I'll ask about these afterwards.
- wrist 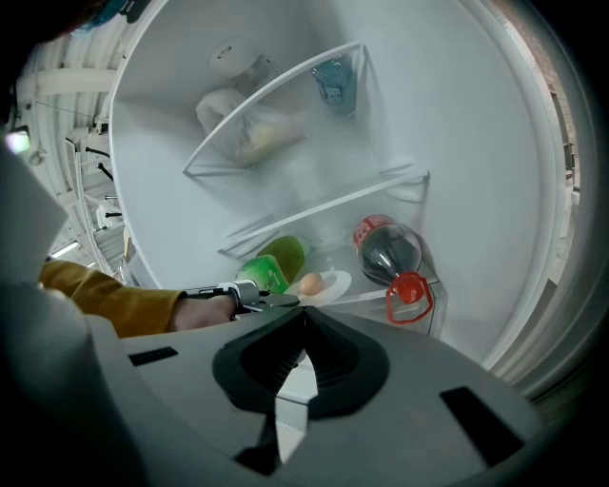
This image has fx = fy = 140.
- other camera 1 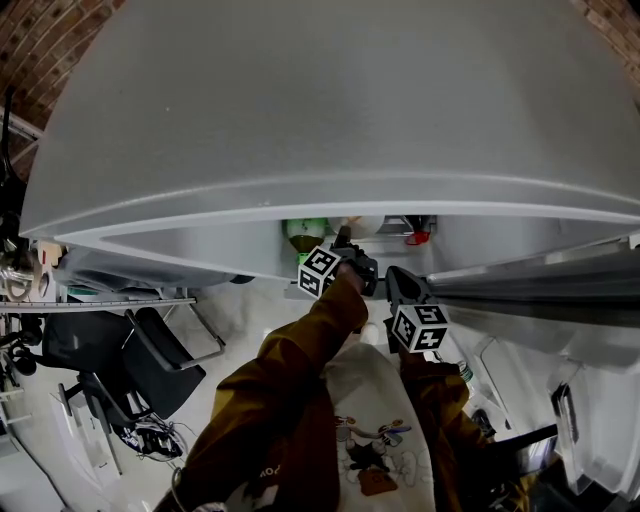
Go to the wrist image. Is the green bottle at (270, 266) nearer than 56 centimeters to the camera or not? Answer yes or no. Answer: Yes.
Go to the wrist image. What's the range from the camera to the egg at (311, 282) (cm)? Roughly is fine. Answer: Around 28 centimeters.
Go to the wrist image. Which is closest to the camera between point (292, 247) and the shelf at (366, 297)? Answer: The shelf at (366, 297).
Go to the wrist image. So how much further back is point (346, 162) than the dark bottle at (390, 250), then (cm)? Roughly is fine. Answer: Around 20 centimeters.
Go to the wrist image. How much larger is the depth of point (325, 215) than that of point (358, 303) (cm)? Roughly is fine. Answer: Around 24 centimeters.
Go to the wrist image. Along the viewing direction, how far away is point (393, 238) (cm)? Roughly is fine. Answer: Around 21 centimeters.
